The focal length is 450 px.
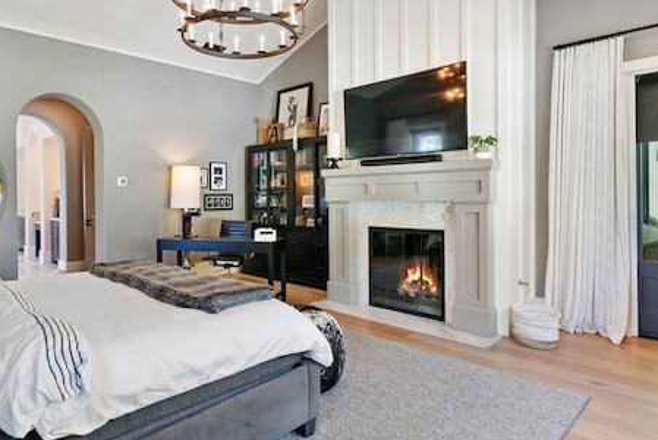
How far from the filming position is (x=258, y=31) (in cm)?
542

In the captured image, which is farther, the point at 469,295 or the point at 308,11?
the point at 308,11

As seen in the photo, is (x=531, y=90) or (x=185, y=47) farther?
(x=185, y=47)

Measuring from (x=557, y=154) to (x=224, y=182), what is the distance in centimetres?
409

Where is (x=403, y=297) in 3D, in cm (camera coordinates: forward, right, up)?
(449, 71, -74)

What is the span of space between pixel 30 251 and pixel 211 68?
527cm

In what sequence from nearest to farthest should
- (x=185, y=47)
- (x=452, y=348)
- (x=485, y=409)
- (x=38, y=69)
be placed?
(x=485, y=409), (x=452, y=348), (x=38, y=69), (x=185, y=47)

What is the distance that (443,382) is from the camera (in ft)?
9.55

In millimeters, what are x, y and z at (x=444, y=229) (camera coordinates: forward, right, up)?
(4132, 1029, -75)

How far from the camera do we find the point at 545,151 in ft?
13.5

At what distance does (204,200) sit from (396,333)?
3335 mm

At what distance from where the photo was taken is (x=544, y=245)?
4.19 m

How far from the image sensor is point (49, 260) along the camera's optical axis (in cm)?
705

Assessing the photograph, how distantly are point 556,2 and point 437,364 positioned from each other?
327 cm

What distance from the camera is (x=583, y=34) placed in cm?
389

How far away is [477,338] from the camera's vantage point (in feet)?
12.4

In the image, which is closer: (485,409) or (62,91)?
(485,409)

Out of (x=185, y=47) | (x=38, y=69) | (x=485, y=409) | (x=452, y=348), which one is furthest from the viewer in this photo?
(x=185, y=47)

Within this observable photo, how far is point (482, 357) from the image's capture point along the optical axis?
3393mm

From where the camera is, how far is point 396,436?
2.29m

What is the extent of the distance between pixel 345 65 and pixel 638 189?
2800 mm

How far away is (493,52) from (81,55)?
13.8ft

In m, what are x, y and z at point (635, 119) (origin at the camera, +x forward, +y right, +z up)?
(3.72, 2.42, 0.81)
